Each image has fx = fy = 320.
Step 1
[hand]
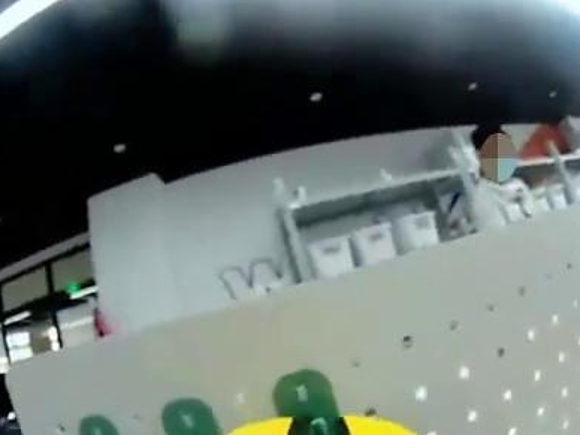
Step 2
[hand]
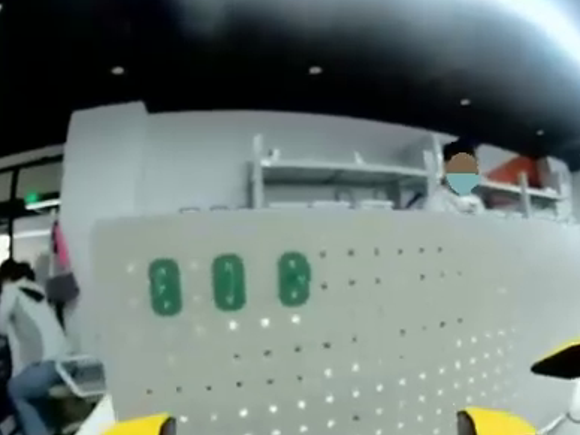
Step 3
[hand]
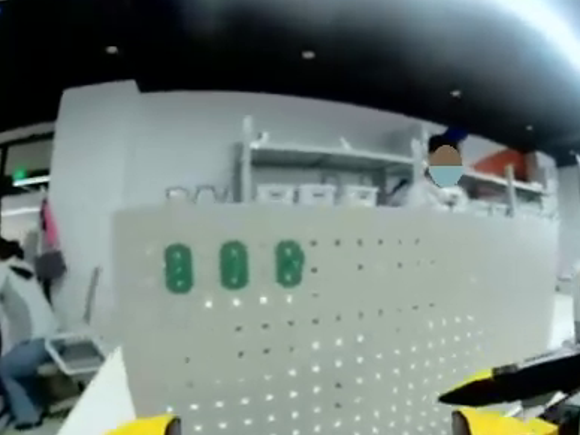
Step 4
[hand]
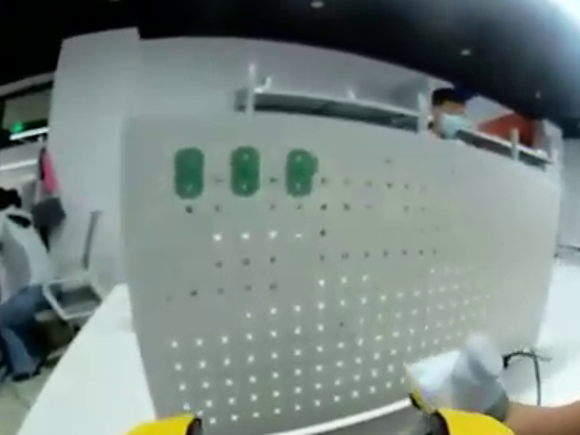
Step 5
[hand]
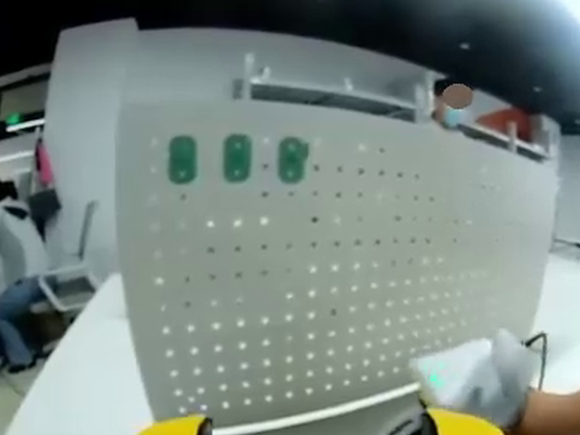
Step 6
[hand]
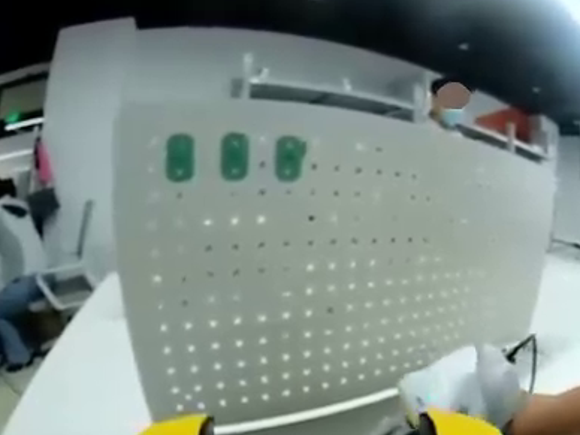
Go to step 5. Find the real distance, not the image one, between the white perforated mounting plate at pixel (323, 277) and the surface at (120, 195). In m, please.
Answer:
approx 0.22 m
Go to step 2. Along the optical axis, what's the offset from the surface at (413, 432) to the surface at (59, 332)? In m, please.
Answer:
1.17 m behind.
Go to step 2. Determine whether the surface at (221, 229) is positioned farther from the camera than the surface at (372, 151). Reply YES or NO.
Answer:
NO.
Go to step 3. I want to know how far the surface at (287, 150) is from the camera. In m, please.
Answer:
Maybe 2.35 m.
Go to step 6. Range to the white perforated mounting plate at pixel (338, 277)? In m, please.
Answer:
Around 0.34 m.
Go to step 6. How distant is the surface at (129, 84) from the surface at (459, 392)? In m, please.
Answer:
It's about 2.99 m.
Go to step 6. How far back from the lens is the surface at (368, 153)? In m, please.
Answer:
Looks like 0.33 m.
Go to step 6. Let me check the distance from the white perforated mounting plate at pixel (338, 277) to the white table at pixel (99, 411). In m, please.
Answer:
Close to 0.38 m.
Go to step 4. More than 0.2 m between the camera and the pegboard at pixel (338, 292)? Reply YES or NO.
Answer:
YES.
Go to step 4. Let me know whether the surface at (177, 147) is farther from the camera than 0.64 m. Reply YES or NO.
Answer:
NO.
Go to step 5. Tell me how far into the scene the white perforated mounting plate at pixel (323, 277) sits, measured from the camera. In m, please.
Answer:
Looks like 0.33 m.
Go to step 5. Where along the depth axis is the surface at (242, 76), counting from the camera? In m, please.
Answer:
Somewhere near 2.67 m.
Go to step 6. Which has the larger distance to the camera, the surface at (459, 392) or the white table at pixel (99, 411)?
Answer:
The white table at pixel (99, 411) sits farther back.
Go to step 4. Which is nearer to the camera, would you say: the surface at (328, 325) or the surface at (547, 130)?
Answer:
The surface at (328, 325).
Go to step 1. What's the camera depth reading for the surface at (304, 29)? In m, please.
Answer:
The depth is 1.79 m.
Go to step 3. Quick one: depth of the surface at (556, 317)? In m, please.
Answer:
I'd say 0.96 m.
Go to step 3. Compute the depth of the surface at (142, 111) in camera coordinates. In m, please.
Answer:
Close to 2.61 m.
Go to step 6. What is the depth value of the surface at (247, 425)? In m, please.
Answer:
Close to 0.33 m.
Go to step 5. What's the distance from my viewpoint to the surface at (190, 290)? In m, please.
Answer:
It's roughly 0.29 m from the lens.
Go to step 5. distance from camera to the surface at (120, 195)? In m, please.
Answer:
It's about 0.26 m away.
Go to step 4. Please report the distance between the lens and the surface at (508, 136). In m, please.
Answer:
3.60 m from the camera.
